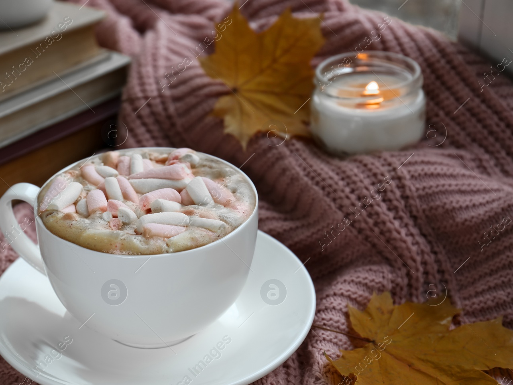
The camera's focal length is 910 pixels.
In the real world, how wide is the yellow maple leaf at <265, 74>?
9 cm

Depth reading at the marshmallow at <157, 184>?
44 cm

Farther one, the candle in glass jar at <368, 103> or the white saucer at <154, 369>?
the candle in glass jar

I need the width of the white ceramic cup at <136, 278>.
11 cm

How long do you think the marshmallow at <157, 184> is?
3 cm

